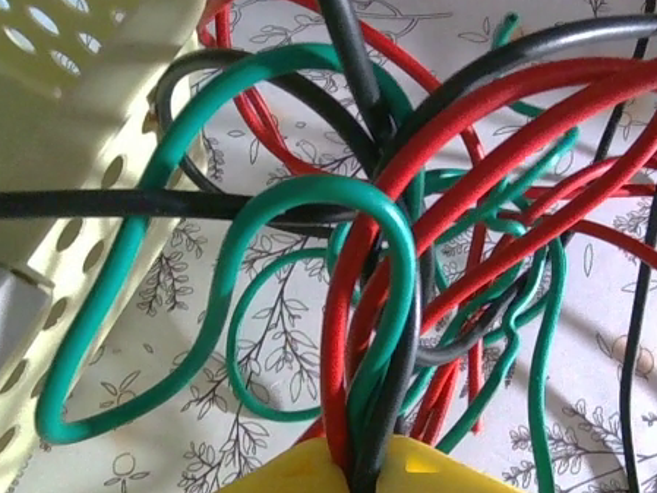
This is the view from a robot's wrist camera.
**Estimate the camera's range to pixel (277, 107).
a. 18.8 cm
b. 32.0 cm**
a.

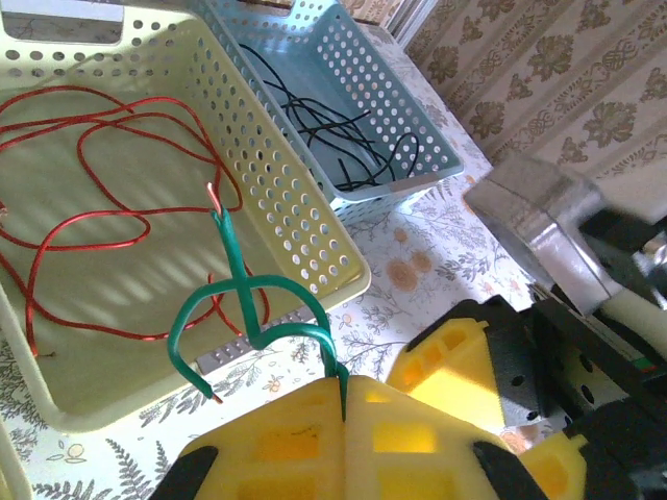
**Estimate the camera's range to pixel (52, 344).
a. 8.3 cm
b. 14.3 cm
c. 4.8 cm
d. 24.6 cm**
d.

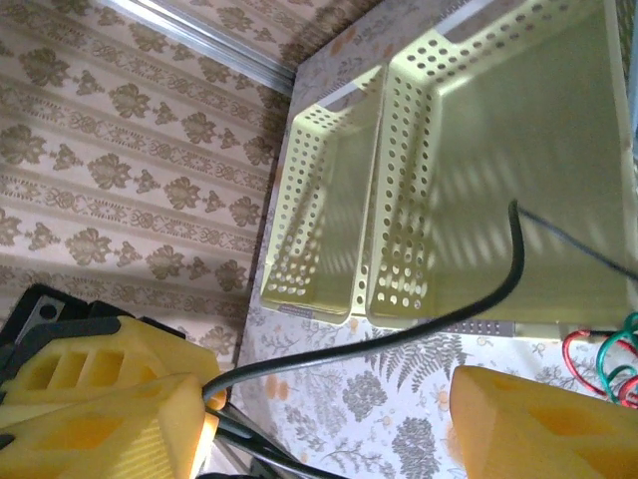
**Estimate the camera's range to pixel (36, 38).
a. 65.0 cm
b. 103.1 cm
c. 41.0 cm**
a.

